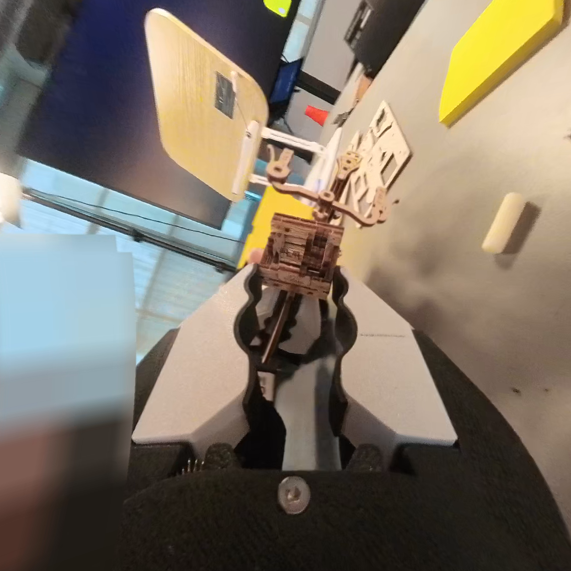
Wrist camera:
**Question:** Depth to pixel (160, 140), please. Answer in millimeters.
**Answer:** 1511mm

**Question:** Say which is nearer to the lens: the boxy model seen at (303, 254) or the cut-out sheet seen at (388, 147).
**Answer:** the boxy model

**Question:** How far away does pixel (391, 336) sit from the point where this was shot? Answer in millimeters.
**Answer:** 89mm

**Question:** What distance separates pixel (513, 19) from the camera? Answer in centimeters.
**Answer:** 17.8cm

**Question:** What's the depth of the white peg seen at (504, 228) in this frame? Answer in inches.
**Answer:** 5.2in

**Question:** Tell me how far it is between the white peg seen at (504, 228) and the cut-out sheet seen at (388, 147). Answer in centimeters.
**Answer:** 22.4cm

